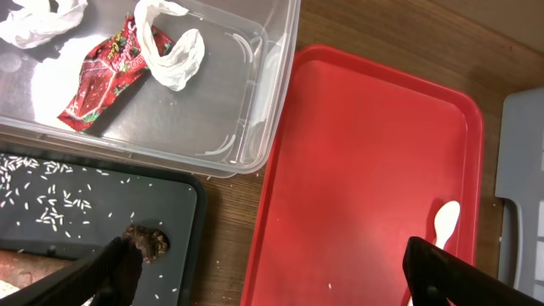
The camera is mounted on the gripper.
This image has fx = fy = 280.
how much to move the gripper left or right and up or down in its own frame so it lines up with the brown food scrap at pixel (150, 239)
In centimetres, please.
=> Left by 11.8 cm and down by 11.9 cm
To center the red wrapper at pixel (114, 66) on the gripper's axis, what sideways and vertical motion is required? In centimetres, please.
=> Left by 15.7 cm and up by 3.0 cm
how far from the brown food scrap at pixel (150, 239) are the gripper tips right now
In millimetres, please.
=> Approx. 213 mm
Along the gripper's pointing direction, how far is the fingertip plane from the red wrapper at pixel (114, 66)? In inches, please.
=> Approx. 8.3 in
